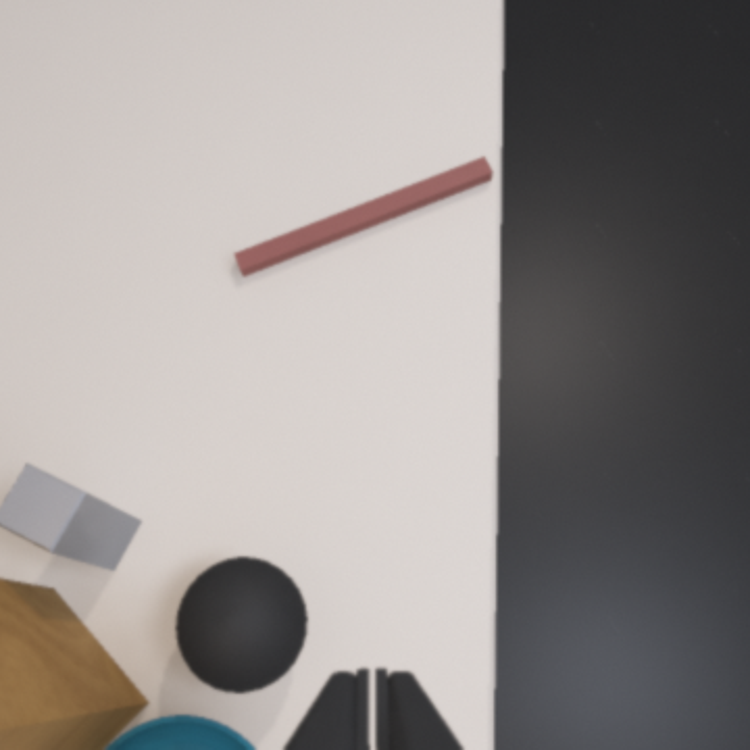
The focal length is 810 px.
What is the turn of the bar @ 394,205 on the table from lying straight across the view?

approx. 23 deg

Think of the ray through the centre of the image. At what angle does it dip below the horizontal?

approx. 71 deg

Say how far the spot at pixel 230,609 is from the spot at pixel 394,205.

approx. 7 inches

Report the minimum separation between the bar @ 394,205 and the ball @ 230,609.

approx. 5 inches

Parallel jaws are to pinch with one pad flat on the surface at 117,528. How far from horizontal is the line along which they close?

approx. 0 deg

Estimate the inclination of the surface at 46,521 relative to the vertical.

approx. 90 deg

